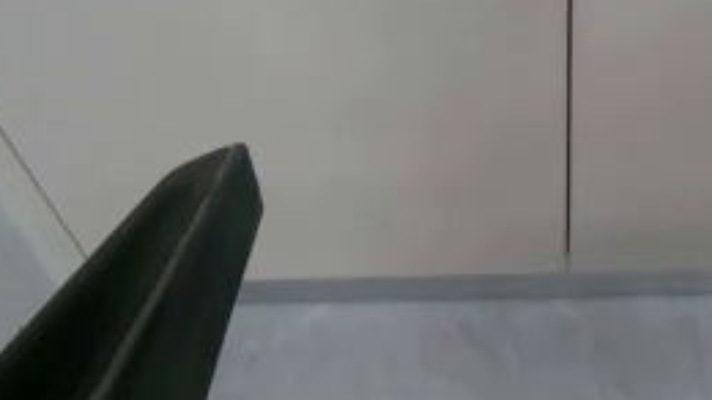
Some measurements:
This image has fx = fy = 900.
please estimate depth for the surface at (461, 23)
The distance from the camera to the surface at (461, 23) is 0.595 m.
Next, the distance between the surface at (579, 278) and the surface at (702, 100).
The surface at (702, 100) lies at a distance from the surface at (579, 278) of about 0.337 m.
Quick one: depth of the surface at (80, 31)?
The surface at (80, 31) is at a depth of 0.643 m.
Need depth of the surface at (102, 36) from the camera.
The surface at (102, 36) has a depth from the camera of 0.645 m.
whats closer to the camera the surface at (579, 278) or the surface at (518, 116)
From the camera's viewpoint, the closer of the surface at (579, 278) and the surface at (518, 116) is the surface at (518, 116).
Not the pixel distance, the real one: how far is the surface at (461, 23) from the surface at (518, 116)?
The straight-line distance between the surface at (461, 23) and the surface at (518, 116) is 0.097 m.
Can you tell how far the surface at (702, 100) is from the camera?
The surface at (702, 100) sits 0.618 m from the camera.
